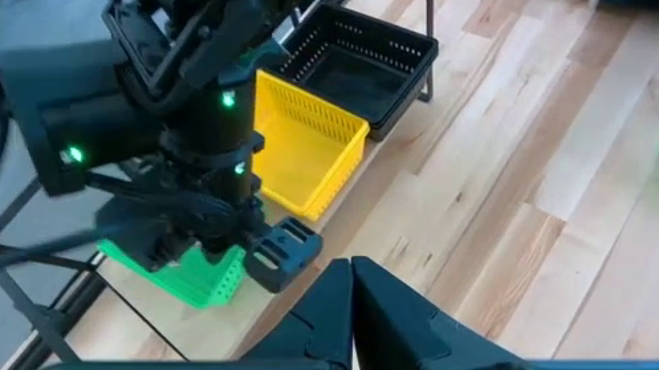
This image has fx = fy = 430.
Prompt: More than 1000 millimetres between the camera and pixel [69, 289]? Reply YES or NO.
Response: NO

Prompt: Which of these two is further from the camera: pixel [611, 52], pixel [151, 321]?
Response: pixel [611, 52]

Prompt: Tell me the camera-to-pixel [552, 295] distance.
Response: approx. 413 millimetres

